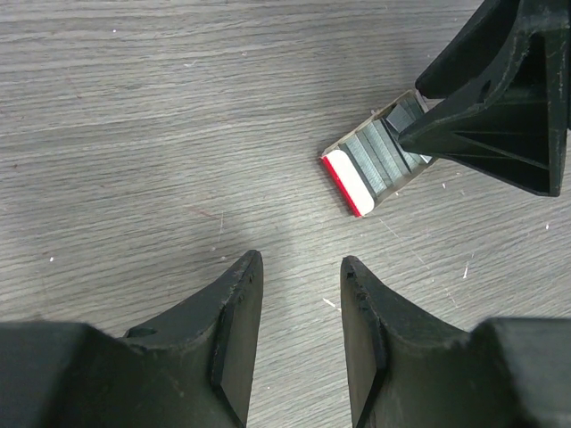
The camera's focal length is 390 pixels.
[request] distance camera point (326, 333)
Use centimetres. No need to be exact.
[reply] 21 cm
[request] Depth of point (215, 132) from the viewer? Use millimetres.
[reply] 188 mm
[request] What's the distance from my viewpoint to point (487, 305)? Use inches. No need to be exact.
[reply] 10 in
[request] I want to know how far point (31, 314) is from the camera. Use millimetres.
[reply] 165 mm
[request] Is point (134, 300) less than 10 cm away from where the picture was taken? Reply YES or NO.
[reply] NO
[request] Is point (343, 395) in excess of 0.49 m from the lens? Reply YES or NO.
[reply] NO
